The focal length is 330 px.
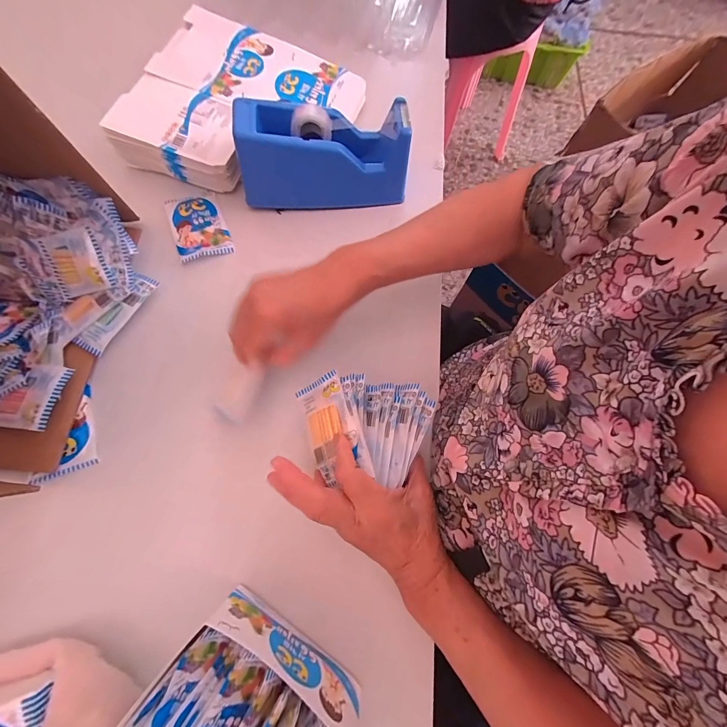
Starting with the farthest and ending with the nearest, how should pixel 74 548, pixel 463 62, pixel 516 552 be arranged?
pixel 463 62 > pixel 74 548 > pixel 516 552

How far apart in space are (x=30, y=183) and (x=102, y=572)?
40.1 centimetres

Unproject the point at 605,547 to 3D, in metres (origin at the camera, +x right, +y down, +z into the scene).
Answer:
(0.129, 0.098, 0.177)

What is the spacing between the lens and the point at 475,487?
0.263 m

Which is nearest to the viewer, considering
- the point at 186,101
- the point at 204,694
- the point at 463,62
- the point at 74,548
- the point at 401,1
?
the point at 204,694

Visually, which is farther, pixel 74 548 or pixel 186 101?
pixel 186 101

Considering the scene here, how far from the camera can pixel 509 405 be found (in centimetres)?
25.2

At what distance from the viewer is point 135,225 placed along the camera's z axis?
0.412 meters

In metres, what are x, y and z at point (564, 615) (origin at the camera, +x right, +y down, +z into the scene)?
(0.115, 0.145, 0.189)

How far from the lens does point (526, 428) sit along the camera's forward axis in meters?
0.240

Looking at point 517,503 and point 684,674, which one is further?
point 517,503

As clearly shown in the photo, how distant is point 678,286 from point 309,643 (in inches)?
14.67

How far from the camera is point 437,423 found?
350mm

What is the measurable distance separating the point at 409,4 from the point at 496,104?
1236 mm

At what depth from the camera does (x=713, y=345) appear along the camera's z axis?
0.148 m

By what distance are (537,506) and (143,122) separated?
0.570m

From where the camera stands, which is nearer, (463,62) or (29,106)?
(29,106)

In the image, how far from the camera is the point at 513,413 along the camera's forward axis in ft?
0.814

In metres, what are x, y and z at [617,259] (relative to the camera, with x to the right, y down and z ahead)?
(0.161, -0.066, 0.210)

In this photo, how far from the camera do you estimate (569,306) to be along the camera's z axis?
0.771 ft

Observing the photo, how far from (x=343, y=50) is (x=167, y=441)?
640 mm

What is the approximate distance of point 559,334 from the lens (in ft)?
0.756

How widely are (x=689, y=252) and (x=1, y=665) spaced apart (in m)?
0.568
